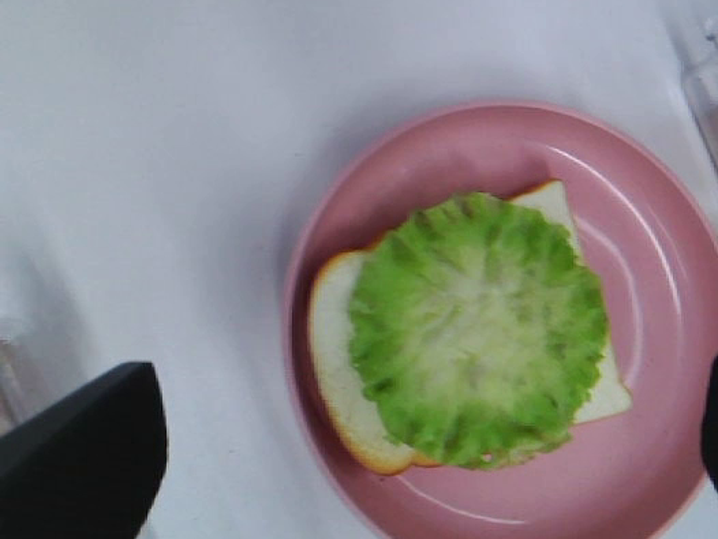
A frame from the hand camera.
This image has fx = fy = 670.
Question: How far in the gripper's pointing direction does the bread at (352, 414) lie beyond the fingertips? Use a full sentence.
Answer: The forward distance from the fingertips along the gripper's pointing direction to the bread at (352, 414) is 13.8 cm.

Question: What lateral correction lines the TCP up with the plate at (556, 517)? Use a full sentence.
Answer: The horizontal offset in the image from the tool tip to the plate is 5.8 cm to the right.

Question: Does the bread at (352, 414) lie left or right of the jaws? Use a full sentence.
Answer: With respect to the fingers, the bread at (352, 414) is located on the left.

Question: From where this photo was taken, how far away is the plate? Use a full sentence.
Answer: Measured from the camera, the plate is 31.0 cm away.

